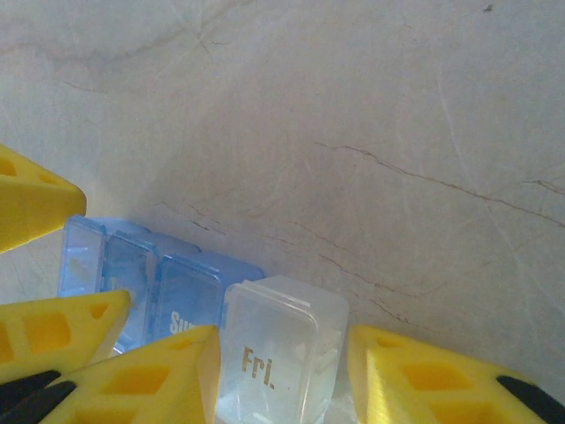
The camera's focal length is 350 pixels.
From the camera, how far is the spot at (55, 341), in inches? 3.5 in
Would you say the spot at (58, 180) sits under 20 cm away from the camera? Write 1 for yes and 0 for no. 1
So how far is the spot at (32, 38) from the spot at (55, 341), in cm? 19.3 cm
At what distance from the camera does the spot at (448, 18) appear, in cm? 8.6 cm
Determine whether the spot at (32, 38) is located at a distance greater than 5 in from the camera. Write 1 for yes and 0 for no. 1
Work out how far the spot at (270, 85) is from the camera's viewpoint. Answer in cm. 11.3 cm
